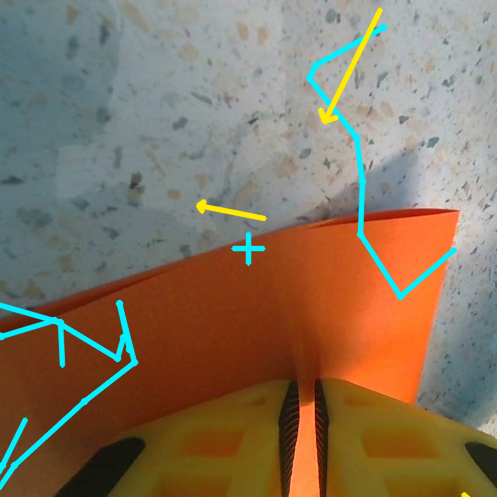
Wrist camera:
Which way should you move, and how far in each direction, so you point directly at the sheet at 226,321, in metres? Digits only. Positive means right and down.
(-0.014, -0.027)
